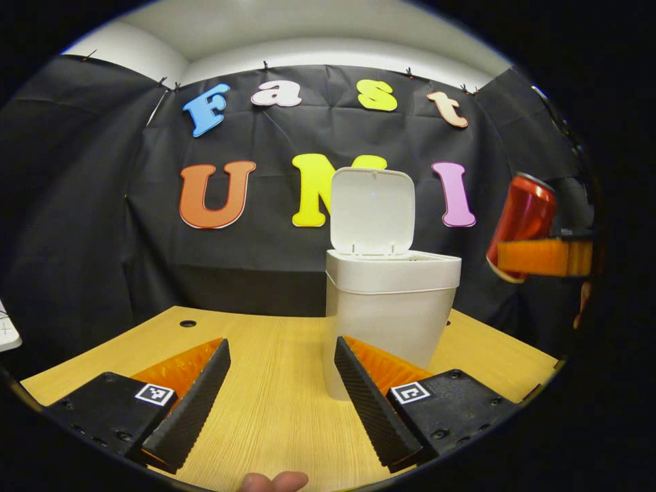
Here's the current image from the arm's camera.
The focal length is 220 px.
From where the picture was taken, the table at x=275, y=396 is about 10.6in away.
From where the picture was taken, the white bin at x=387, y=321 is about 10.0in away.
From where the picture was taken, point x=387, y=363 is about 4.2in away.
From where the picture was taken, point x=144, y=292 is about 25.1in away.
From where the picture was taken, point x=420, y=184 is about 30.8in away.
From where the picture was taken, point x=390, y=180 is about 16.0in away.
